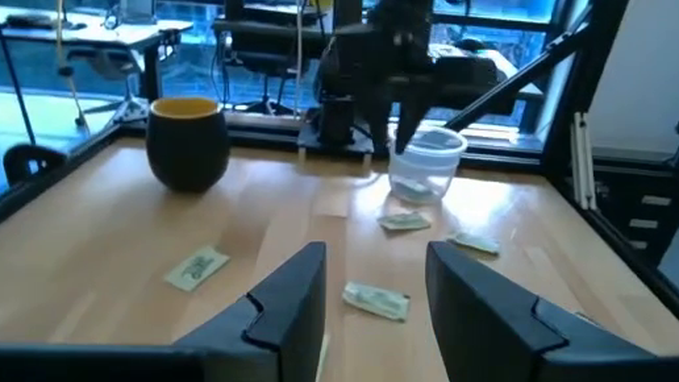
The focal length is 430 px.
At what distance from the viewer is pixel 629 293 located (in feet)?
1.50

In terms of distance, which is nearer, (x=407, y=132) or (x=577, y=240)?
(x=407, y=132)

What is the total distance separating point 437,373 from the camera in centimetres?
33.9

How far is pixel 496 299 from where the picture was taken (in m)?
0.07

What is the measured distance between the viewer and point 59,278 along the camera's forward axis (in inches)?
15.20

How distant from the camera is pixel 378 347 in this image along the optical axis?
355 mm

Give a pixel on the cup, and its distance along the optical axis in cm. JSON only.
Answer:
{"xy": [428, 165], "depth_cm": 55.6}

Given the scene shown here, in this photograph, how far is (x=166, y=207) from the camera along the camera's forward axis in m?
0.52

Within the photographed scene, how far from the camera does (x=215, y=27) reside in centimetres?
100.7

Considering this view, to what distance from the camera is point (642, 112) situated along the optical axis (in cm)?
266.5

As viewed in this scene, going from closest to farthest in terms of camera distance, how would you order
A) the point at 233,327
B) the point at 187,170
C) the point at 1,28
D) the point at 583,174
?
the point at 233,327
the point at 187,170
the point at 583,174
the point at 1,28

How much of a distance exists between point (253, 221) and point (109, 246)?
15.6 cm

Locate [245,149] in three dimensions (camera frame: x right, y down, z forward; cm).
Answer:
(-15.7, -6.9, 70.2)

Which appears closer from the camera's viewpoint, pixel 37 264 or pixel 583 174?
pixel 37 264

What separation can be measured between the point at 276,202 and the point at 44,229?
0.865ft

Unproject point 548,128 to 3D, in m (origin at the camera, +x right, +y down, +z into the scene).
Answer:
(0.361, -0.109, 0.750)

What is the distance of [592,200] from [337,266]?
41.4 cm

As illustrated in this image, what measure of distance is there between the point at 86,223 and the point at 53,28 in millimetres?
1809
